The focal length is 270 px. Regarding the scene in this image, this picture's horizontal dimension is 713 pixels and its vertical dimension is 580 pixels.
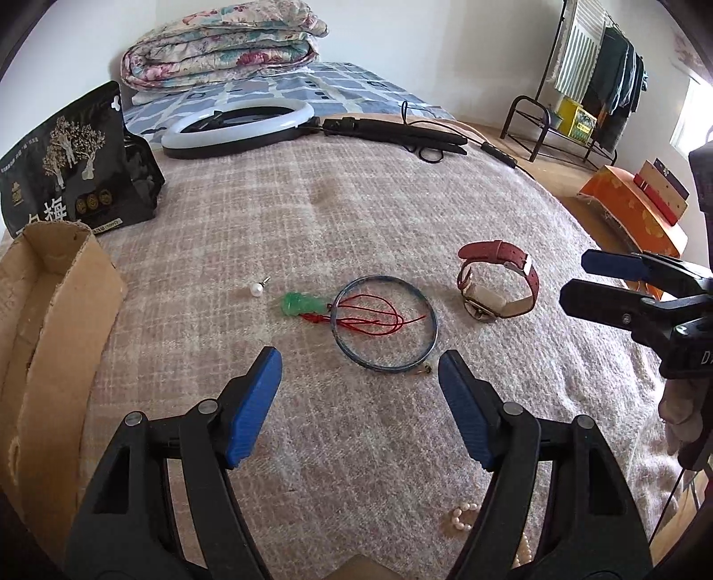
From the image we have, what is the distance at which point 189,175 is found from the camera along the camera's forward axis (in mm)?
260

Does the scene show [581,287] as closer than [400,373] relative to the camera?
Yes

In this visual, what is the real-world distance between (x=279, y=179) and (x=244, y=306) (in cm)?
15.6

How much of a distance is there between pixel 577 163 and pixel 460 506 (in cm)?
280.9

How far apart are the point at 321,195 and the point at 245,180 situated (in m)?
0.09

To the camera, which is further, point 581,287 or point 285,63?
point 285,63

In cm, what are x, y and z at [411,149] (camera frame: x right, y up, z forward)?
(7.7, 18.9, 35.6)

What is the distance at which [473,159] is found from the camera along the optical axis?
0.36 m

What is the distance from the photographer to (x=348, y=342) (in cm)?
16.2

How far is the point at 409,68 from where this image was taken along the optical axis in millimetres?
1235

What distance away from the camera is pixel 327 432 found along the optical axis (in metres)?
0.13

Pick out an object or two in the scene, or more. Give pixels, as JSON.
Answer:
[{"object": "thin blue bangle", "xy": [384, 323]}]

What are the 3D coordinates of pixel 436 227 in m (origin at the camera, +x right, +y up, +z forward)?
(0.072, 0.050, 0.242)

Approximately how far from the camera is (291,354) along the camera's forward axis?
0.15 meters

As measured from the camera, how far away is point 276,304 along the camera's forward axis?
0.17 meters

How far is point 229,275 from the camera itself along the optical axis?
7.16 inches

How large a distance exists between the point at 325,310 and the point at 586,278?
0.28 metres
